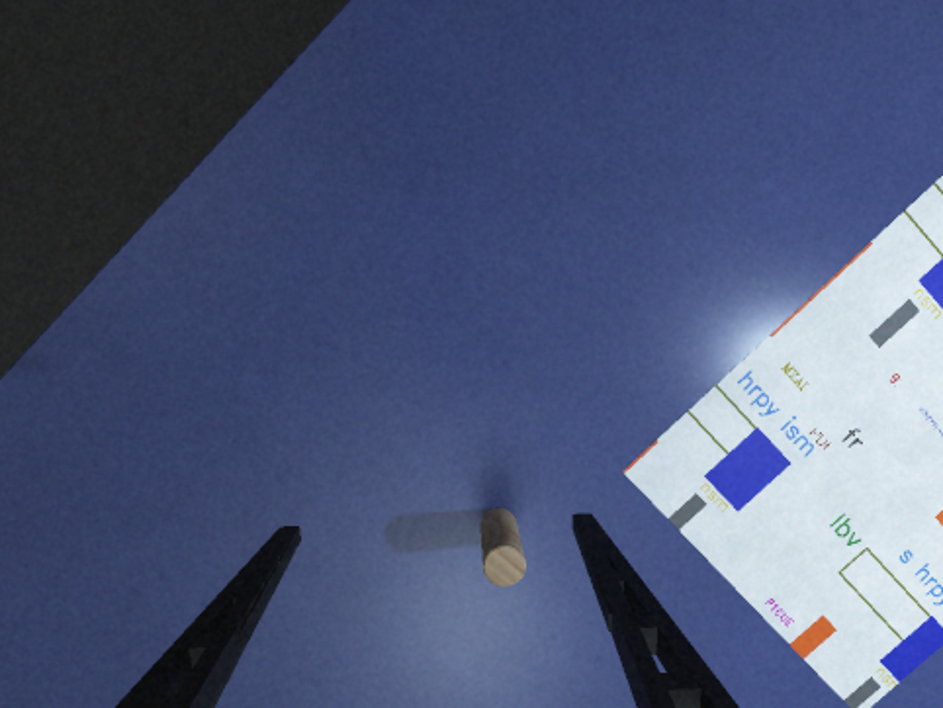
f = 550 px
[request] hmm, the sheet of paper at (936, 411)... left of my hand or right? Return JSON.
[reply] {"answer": "right"}
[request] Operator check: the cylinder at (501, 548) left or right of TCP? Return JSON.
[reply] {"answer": "right"}
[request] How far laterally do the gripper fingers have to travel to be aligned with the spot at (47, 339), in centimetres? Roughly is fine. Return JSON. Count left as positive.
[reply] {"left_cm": 22}
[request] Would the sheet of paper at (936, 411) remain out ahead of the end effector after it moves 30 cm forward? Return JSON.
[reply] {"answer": false}
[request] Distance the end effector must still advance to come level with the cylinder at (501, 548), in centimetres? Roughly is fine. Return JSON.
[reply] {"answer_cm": 11}
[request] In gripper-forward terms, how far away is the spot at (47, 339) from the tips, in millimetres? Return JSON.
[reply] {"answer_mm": 170}
